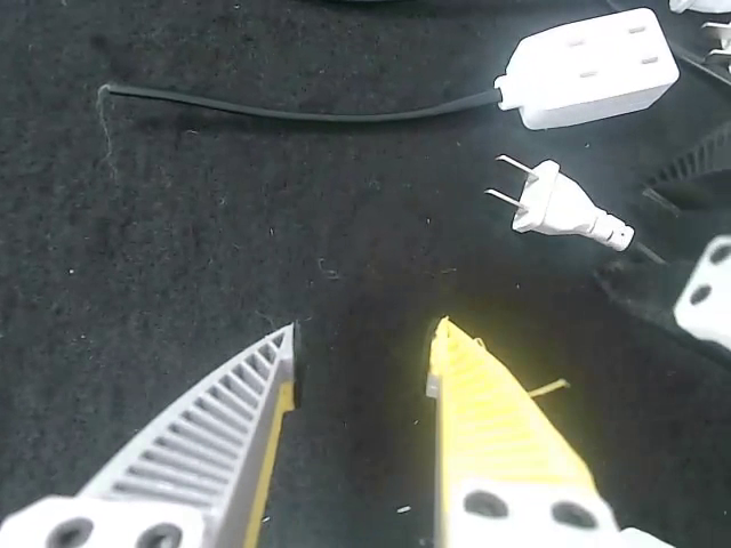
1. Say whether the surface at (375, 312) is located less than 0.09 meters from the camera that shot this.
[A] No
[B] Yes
A
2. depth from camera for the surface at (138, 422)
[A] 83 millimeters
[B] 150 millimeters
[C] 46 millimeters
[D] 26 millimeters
B
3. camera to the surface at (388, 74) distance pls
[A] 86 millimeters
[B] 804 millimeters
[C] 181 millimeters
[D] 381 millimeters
C
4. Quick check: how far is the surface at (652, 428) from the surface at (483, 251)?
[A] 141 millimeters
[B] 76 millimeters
B
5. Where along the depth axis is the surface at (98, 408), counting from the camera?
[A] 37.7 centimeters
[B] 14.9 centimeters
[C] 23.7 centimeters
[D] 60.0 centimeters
B
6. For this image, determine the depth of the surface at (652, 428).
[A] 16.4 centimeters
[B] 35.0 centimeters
A
